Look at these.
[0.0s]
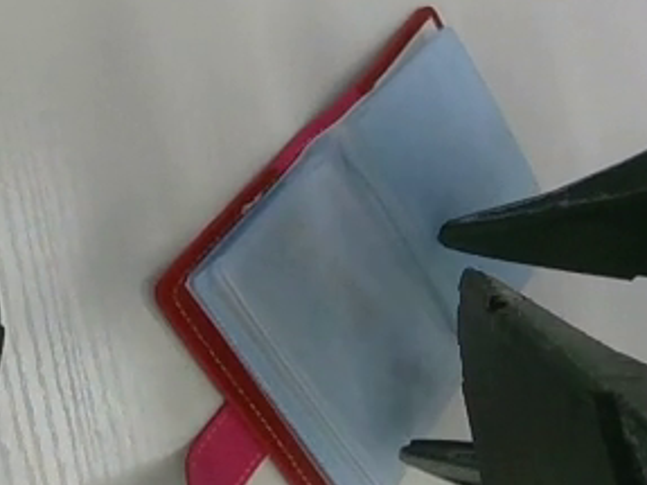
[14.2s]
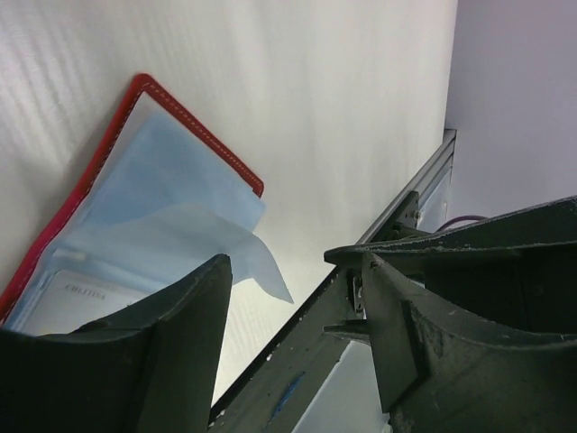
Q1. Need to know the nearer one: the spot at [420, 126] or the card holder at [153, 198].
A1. the card holder at [153, 198]

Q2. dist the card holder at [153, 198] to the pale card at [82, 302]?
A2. ~5.1 centimeters

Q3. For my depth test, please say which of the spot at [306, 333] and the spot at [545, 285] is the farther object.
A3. the spot at [306, 333]

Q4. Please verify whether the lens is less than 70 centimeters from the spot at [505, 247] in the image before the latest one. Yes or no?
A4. yes

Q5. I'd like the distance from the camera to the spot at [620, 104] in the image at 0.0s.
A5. ~40.4 centimeters

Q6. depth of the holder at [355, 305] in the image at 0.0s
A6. ~27.6 centimeters

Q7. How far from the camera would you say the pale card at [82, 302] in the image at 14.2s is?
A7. ~14.1 centimeters

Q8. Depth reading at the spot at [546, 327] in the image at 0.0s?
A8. ~12.0 centimeters

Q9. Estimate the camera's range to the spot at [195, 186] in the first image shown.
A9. ~24.9 centimeters

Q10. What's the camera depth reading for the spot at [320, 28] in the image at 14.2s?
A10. ~24.1 centimeters

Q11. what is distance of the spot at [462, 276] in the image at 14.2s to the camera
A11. ~18.0 centimeters

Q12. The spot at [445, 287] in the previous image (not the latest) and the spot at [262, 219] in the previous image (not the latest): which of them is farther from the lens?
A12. the spot at [445, 287] in the previous image (not the latest)

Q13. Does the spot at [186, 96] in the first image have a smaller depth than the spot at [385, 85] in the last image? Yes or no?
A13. yes

